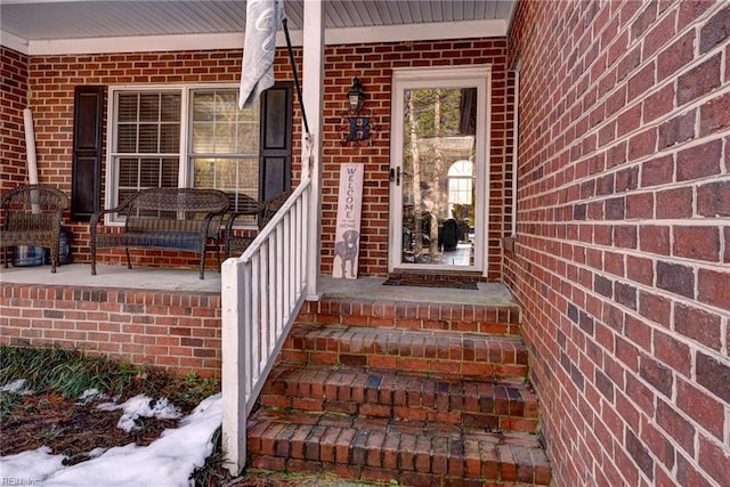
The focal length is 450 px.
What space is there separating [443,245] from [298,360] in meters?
2.22

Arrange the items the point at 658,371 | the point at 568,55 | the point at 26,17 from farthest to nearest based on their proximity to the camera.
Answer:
1. the point at 26,17
2. the point at 568,55
3. the point at 658,371

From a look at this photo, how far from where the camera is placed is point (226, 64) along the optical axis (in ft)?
15.7

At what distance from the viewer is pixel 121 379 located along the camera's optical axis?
2.95 m

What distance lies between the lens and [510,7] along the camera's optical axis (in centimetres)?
385

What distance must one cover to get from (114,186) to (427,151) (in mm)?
3496

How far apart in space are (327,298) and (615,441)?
2.03 metres

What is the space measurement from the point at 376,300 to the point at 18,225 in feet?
13.6

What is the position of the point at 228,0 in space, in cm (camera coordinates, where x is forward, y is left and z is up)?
(396, 120, 214)

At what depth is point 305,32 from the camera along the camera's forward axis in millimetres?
3029

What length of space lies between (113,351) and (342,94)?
3045 millimetres

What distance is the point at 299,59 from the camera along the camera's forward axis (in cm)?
466

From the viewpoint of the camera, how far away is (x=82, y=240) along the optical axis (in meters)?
5.03

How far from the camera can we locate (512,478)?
1928mm

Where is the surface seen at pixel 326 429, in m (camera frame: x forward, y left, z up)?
(2.22, 0.19, -0.92)

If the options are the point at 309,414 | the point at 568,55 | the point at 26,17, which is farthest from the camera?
the point at 26,17

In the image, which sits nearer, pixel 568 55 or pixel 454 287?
pixel 568 55

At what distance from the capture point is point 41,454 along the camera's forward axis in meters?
2.19

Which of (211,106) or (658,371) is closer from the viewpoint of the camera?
(658,371)

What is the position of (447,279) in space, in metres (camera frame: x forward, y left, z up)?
(4.17, -0.77, -0.34)

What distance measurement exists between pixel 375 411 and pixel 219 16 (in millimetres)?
3905

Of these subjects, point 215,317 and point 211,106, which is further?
point 211,106

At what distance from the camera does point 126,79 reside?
498 centimetres
